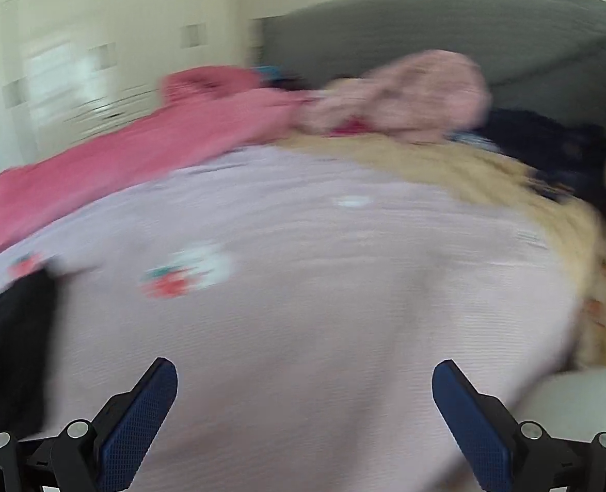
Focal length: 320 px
**In this image, is the point at (288, 350) over 49 centimetres away from the camera?**
no

**I'd like to know the distance between the point at (277, 26) and the point at (107, 323). [centimeters] Spell it out.**
two hundred centimetres

**Please verify whether the lens is less than 300 centimetres from the point at (277, 26).**
yes

**How far back from the lens is the point at (61, 421) in centimeters? Spell it out.**
fifteen centimetres

**From the camera's viewpoint, is the point at (503, 343) closer in than the point at (508, 256)?**
yes

**How far away does the point at (431, 422) sit from the point where this was shot in centimeters? Spell it out.**
fifteen centimetres

**What's the 3D distance the point at (288, 350) to the point at (508, 256) in centimeters? Spell it out.**
twenty-two centimetres

**What distance separates the point at (107, 323) from the camera in centimeters? Spell it out.**
twenty-five centimetres

